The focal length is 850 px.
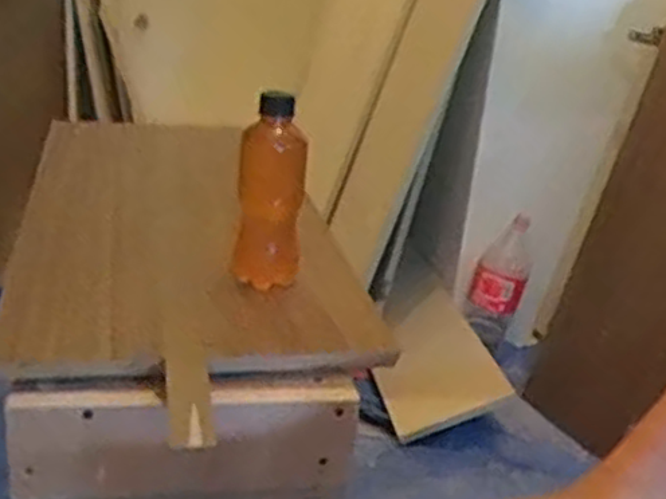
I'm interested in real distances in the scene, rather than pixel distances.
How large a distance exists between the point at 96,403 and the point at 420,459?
742mm

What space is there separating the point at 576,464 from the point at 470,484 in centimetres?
16.9

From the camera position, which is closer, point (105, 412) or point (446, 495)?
point (105, 412)

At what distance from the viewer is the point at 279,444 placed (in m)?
0.64

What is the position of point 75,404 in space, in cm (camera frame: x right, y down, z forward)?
(-18.1, 10.9, 60.0)

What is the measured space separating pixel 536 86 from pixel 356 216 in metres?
0.45

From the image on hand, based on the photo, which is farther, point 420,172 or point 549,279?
point 549,279

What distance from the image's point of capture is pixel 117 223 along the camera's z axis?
3.547ft

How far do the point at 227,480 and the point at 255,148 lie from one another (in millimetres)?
272

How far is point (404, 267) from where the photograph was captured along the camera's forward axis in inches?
62.93

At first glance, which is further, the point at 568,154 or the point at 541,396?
the point at 568,154

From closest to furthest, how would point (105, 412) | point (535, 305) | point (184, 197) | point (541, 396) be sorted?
1. point (105, 412)
2. point (184, 197)
3. point (541, 396)
4. point (535, 305)

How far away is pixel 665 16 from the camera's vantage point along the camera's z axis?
1.55 meters

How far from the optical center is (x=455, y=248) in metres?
1.66

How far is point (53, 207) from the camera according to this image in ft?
3.21

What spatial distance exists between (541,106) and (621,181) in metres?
0.22

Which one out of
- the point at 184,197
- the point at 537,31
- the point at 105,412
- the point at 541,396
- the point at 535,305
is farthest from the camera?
the point at 535,305

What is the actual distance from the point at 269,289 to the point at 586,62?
101.0 cm

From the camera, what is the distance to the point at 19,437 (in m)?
0.60

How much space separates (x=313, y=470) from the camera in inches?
25.70

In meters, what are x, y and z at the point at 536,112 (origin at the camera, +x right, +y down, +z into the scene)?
(0.367, -0.248, 1.531)

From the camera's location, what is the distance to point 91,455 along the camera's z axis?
608 mm

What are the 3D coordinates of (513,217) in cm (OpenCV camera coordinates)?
(33.2, -5.8, 155.5)
